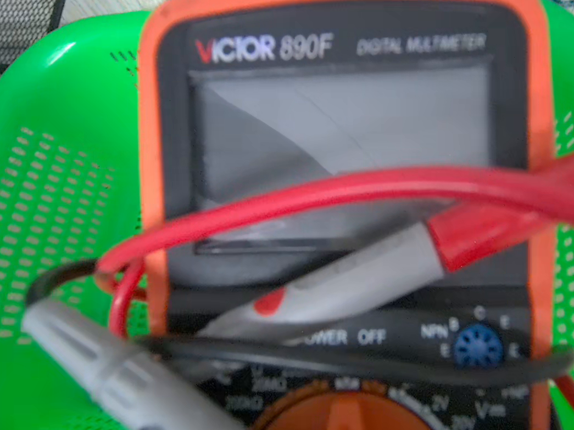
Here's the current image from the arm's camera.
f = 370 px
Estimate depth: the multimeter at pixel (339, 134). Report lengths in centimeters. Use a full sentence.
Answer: Seen from the camera, the multimeter at pixel (339, 134) lies at a depth of 7.9 cm.
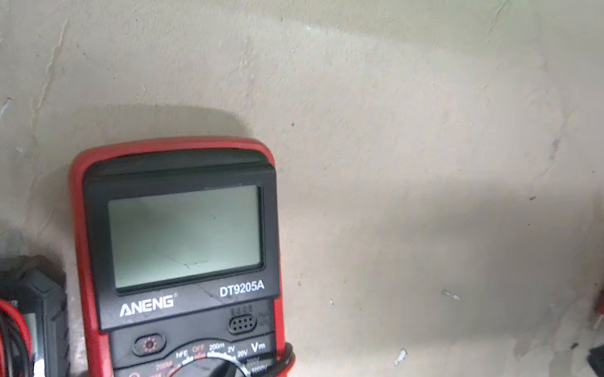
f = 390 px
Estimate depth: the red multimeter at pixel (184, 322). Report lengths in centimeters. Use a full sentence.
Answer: Seen from the camera, the red multimeter at pixel (184, 322) lies at a depth of 15.1 cm.
